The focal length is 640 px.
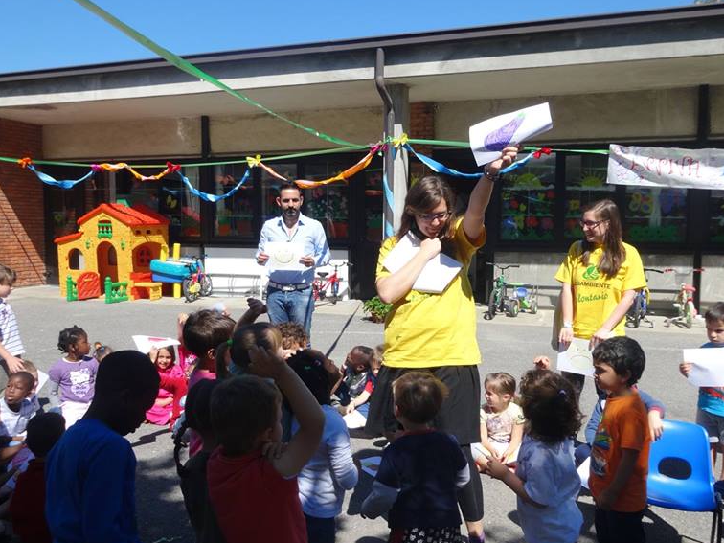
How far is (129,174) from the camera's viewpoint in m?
14.4

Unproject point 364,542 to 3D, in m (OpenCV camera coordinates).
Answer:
(0.01, 1.44, 3.38)

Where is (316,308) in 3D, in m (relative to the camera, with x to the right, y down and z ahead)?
(-0.81, 0.66, 11.38)

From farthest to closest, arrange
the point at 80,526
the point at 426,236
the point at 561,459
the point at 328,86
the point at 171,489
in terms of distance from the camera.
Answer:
the point at 328,86
the point at 171,489
the point at 426,236
the point at 561,459
the point at 80,526

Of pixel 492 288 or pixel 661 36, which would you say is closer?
pixel 661 36

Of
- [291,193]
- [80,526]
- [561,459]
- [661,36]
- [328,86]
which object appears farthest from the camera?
[328,86]

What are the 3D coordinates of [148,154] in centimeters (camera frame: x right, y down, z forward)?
(-464, -255, 1398)

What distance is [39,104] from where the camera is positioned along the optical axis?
39.8 feet

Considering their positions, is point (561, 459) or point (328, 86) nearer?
point (561, 459)

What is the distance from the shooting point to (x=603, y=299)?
12.6 feet

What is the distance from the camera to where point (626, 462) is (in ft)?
8.66

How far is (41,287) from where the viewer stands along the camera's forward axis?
47.4ft

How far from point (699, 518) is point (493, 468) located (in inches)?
78.3

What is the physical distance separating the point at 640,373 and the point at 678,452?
72 cm

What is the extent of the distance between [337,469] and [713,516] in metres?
2.13

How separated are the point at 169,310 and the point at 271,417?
32.0 ft

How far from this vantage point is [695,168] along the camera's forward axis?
896 centimetres

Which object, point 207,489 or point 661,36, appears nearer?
point 207,489

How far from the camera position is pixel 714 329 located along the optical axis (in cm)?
369

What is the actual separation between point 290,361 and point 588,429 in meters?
2.25

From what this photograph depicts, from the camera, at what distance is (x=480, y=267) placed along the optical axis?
12.1 m

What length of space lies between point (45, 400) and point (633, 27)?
8.22 metres

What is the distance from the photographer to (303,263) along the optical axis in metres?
5.68
